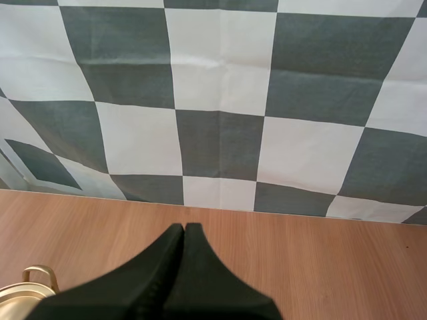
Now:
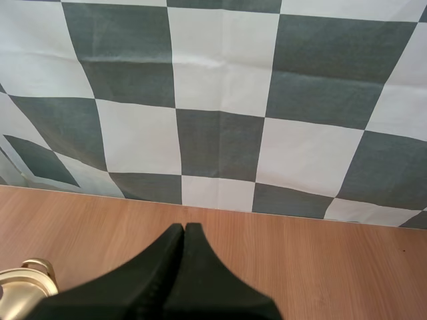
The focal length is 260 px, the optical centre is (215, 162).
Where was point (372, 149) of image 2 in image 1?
[373, 146]
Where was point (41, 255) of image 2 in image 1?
[44, 260]
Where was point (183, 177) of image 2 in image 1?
[184, 177]
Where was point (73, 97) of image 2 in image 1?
[72, 100]
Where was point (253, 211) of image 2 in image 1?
[255, 210]
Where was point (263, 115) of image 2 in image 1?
[263, 114]
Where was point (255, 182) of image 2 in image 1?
[256, 181]
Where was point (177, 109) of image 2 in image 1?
[176, 110]
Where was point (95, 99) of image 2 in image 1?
[94, 101]
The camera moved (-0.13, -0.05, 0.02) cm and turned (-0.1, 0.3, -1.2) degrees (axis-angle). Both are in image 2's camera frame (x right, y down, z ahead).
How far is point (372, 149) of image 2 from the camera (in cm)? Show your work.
Same point in image 1: (373, 146)
Lens distortion: small
Corrected for the turn = (373, 146) rotated by (0.1, -0.3, 1.2) degrees = (371, 149)
Parallax in x = 371 - 372 = -1 px, too small to triangulate
Estimated depth ≈ 41.9 cm
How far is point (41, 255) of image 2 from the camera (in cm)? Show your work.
Same point in image 1: (44, 260)
Lens distortion: small
Corrected for the turn = (44, 260) rotated by (0.1, -0.3, 1.2) degrees = (40, 256)
Parallax in x = 40 - 41 = -1 px, too small to triangulate
Estimated depth ≈ 50.4 cm
